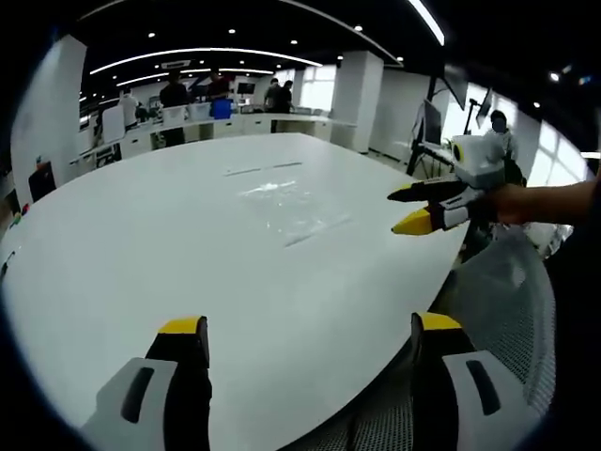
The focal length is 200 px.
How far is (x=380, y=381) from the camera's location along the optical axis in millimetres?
164

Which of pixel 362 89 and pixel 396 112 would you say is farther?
pixel 396 112

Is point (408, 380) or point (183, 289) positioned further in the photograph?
point (183, 289)

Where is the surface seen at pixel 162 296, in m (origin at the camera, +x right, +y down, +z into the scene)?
(-0.190, 0.092, 0.203)

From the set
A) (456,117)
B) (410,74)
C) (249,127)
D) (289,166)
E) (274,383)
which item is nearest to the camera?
(274,383)

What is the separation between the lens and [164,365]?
51 millimetres

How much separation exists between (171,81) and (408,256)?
3.226 m

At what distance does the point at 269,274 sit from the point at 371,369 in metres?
0.182

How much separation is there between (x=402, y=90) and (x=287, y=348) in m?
5.491

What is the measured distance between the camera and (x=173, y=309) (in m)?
0.193

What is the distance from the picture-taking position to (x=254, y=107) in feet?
10.381

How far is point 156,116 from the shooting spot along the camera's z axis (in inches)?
131.88

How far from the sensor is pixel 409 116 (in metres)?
3.786

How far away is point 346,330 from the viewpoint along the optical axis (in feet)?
0.696

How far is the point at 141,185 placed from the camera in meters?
0.445

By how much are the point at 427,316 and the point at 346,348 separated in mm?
138

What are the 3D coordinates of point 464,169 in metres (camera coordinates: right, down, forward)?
(0.206, -0.075, 0.191)

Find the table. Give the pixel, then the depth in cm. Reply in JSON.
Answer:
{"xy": [141, 244], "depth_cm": 26.6}
